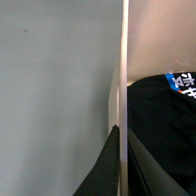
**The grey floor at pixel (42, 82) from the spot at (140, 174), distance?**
Roughly 423mm in a straight line.

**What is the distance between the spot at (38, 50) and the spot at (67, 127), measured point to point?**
My estimate is 254mm.

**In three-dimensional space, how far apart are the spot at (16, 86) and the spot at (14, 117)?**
~86mm

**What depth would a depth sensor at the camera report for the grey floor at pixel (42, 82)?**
Around 445mm.

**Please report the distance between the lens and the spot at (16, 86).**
I'd estimate 438mm.

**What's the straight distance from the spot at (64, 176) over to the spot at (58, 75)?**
It comes to 257mm.

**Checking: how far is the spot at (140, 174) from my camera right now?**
Maybe 63mm.

